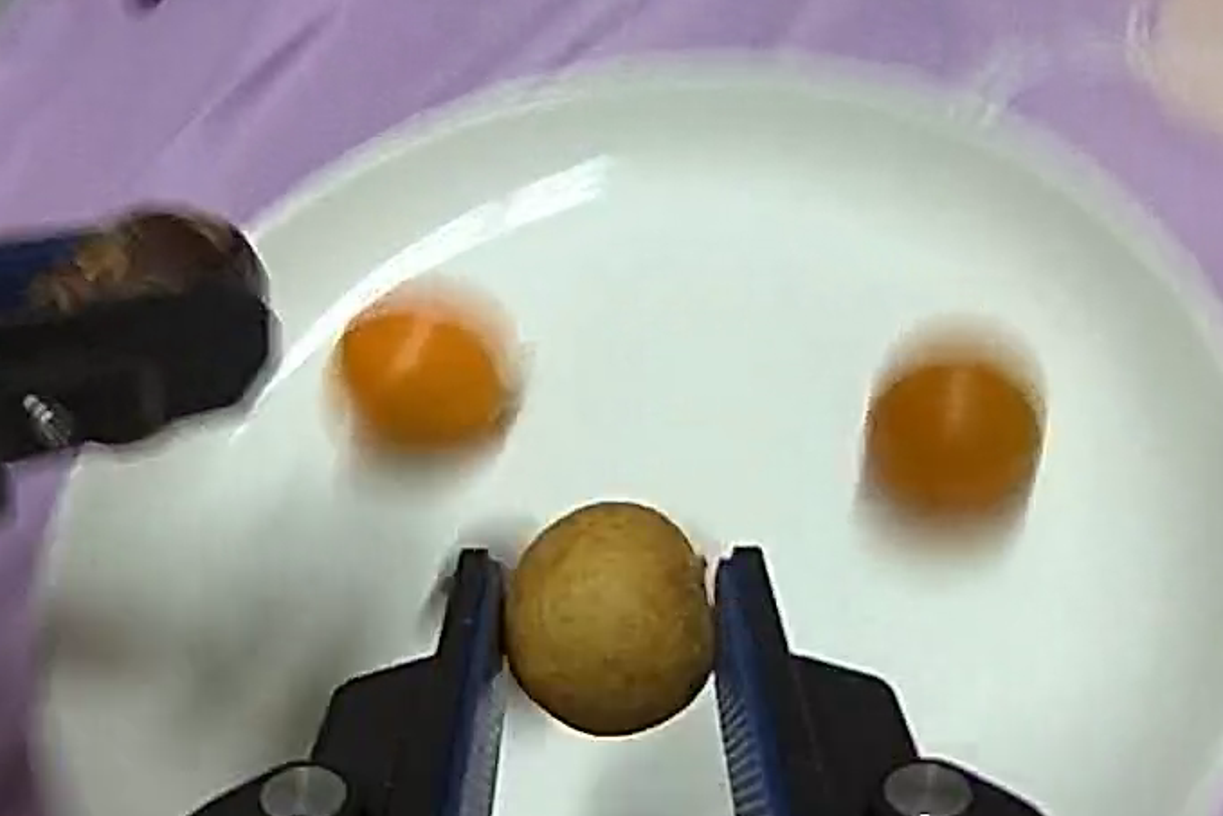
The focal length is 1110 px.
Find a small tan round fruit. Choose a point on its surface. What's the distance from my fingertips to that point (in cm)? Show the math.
Where the fingertips would meet: at (628, 610), depth ≈ 12.9 cm
Small tan round fruit: at (607, 616), depth ≈ 11.4 cm
Ahead = object depth - fingertip depth = 11.4 - 12.9 = -1.5 cm
Right of the fingertips ≈ -0.2 cm
Down from the fingertips ≈ -0.3 cm
Straight-line distance = sqrt(ahead^2 + right^2 + down^2) = sqrt((-1.5)^2 + (-0.2)^2 + (-0.3)^2) = 1.5 cm
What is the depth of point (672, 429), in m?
0.25
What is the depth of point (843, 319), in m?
0.26
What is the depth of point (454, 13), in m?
0.42
